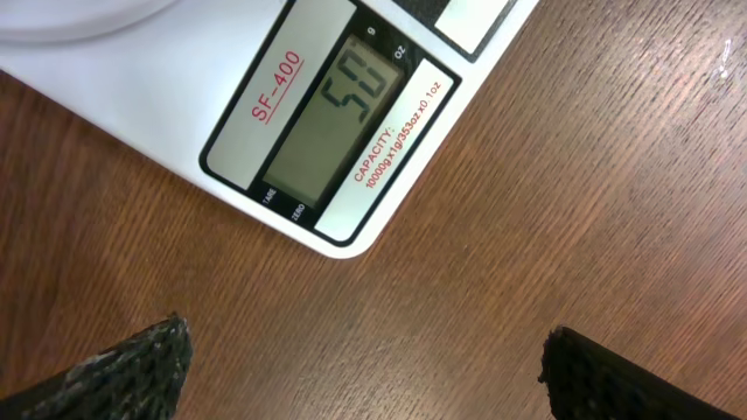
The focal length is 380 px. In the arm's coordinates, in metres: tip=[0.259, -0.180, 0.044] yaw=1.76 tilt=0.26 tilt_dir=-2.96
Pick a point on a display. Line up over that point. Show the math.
Display: at (354, 91)
Where the gripper would land: (372, 268)
Error right in the image ≈ -0.006 m
Error up in the image ≈ 0.064 m
Image right, in the arm's axes = (cos(yaw), sin(yaw)) = (cos(1.76), sin(1.76)) = (-0.188, 0.982)
Image up, in the arm's axes = (-sin(yaw), cos(yaw)) = (-0.982, -0.188)
Move = error right × image right + error up × image up = -0.006 × (-0.188, 0.982) + 0.064 × (-0.982, -0.188) = (-0.062, -0.018) m
Goal = tip + move = (0.259, -0.180) + (-0.062, -0.018) = (0.197, -0.198) m
Distance to move = √((-0.062)² + (-0.018)²) = 0.065 m
Lined up to begin with (within 0.02 m)? 0.065 ≥ 0.02, so no
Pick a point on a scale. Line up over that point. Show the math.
Scale: at (292, 99)
Where the gripper would land: (372, 268)
Error right in the image ≈ -0.025 m
Error up in the image ≈ 0.062 m
Image right, in the arm's axes = (cos(yaw), sin(yaw)) = (cos(1.76), sin(1.76)) = (-0.188, 0.982)
Image up, in the arm's axes = (-sin(yaw), cos(yaw)) = (-0.982, -0.188)
Move = error right × image right + error up × image up = -0.025 × (-0.188, 0.982) + 0.062 × (-0.982, -0.188) = (-0.056, -0.036) m
Goal = tip + move = (0.259, -0.180) + (-0.056, -0.036) = (0.203, -0.216) m
Distance to move = √((-0.056)² + (-0.036)²) = 0.067 m
Lined up to begin with (within 0.02 m)? 0.067 ≥ 0.02, so no
